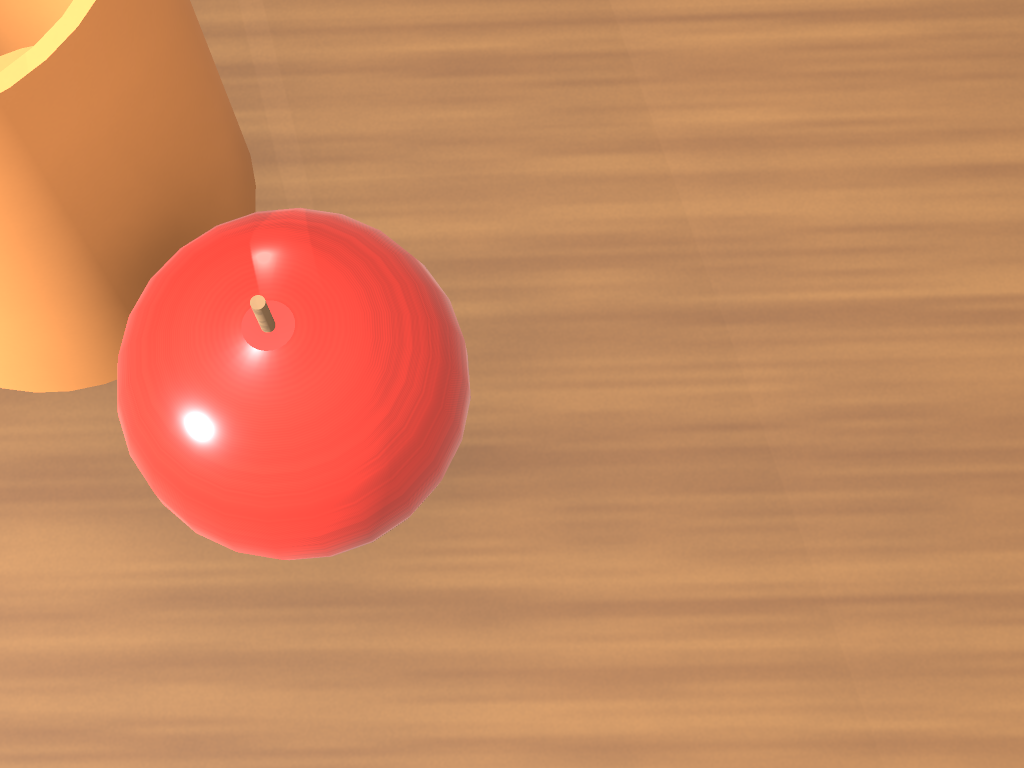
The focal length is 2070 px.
Pixel <91, 224> sits 343 mm from the camera.
The camera's distance to pixel <315, 632> comes out to 381 mm.
The camera sees pixel <652, 266> at a depth of 402 mm.
The camera is separated from pixel <366, 247> by 352 mm.
Measured from the camera, pixel <647, 461> is 388 mm away.
Seen from the camera, pixel <249, 204> lies at a depth of 403 mm.
Looking through the camera, pixel <301, 311> is about 341 mm away.
